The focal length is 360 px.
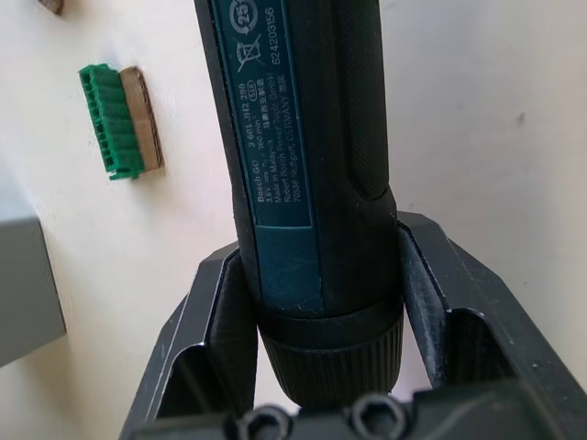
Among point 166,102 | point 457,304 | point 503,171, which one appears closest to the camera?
point 457,304

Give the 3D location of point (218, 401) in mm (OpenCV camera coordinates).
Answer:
(-14, 34, 66)

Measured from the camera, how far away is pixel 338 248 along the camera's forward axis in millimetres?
69

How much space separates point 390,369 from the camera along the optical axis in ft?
0.28

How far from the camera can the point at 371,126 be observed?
6.8 centimetres

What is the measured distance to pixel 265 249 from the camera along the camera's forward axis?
2.81 inches

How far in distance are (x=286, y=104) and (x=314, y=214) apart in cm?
2.0

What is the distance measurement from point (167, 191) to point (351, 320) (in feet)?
0.37

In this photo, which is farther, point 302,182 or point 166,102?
point 166,102

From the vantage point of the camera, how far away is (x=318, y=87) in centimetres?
6.1

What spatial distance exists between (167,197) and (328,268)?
11.0cm

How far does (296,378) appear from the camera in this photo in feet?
0.26

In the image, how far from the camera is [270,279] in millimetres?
73

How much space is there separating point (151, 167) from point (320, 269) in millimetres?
115

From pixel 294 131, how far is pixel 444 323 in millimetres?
42

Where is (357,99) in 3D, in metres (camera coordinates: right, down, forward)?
(0.012, -0.021, 0.064)

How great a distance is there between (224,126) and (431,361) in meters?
0.06

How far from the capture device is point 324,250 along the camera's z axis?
2.71 inches

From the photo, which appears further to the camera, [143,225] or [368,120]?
[143,225]

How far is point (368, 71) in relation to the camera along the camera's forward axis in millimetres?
65

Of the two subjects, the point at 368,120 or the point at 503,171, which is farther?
the point at 503,171

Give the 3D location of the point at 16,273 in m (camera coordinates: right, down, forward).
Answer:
(-0.154, 0.031, 0.197)

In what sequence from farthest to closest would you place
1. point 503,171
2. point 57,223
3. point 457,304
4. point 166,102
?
point 57,223 > point 166,102 > point 503,171 > point 457,304
